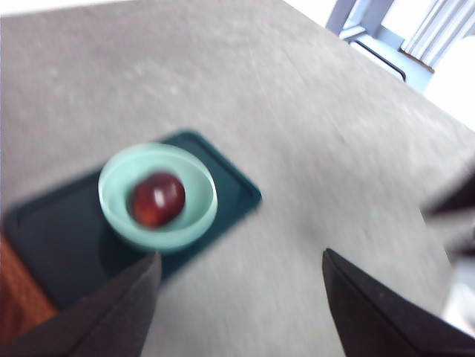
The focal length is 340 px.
The plum would fall on which page of a book spread, left or right, if the image is printed mirrored?

Right.

Of the gripper's right or left sides in the wrist camera view, which one lacks the plum?

Right.

The bowl near 111,194 should sit in the middle of the final image. Adding canvas is not allowed, only trimming: which side, left or right?

Right.

